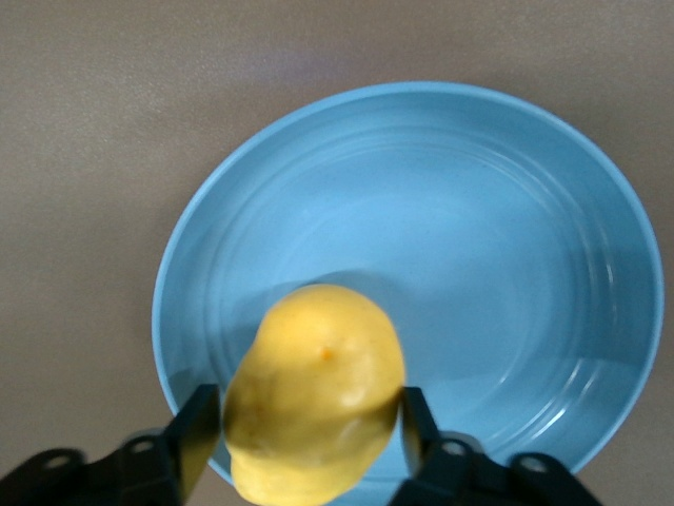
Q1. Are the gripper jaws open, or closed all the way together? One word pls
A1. Open

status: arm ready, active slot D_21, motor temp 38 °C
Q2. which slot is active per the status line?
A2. The active slot is D_21.

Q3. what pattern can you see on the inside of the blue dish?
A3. Faint concentric rings

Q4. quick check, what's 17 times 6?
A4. 102

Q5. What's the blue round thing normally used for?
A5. Holding or serving food

Q6. What's the camera depth reading for the surface at x=16, y=153, in cm? Use a full sentence.
A6. The z-distance from the camera to the surface at x=16, y=153 is 15.9 cm.

